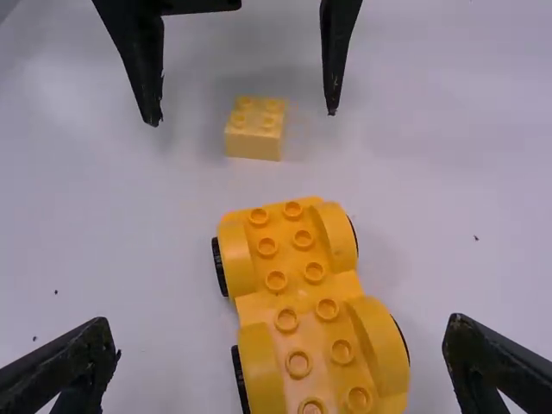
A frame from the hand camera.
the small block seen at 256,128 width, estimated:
33 mm
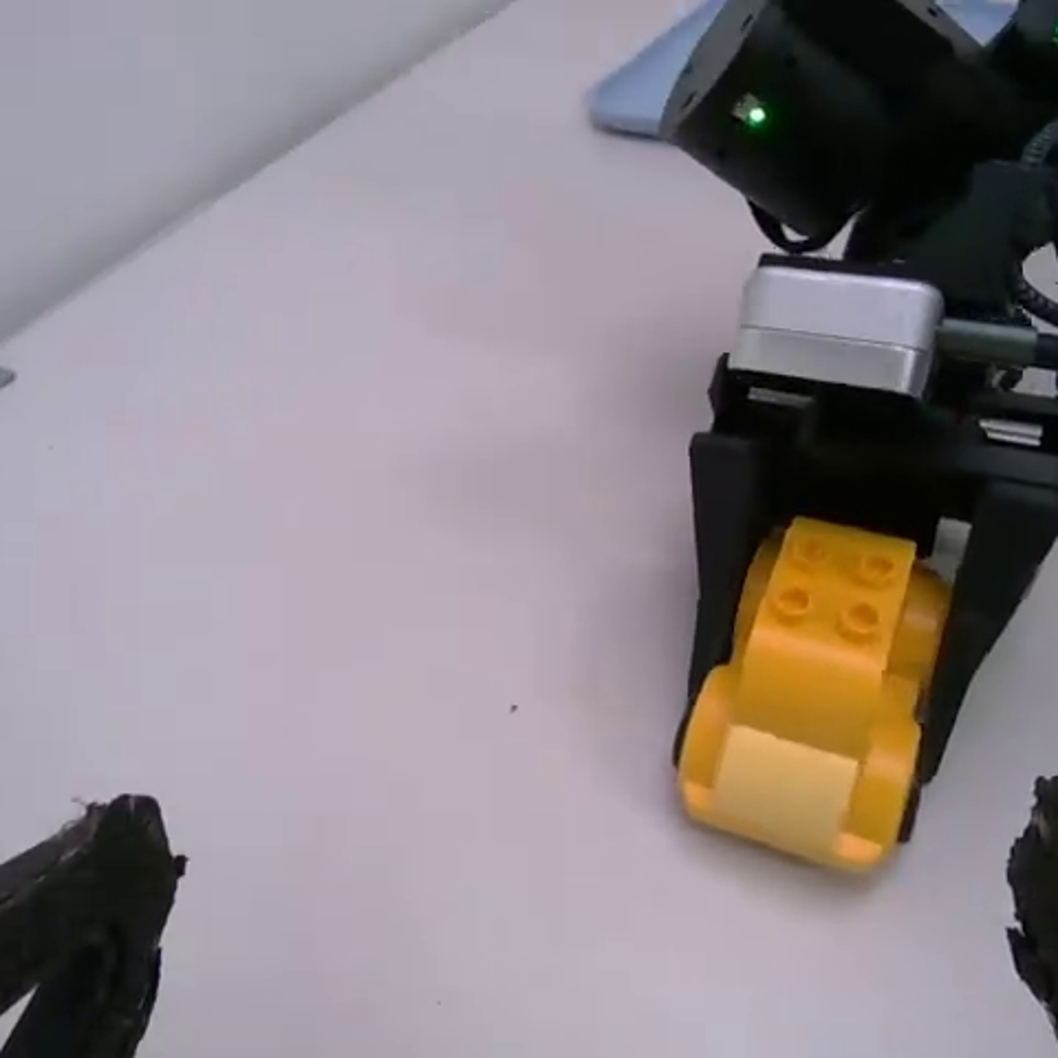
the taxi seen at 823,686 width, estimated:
52 mm
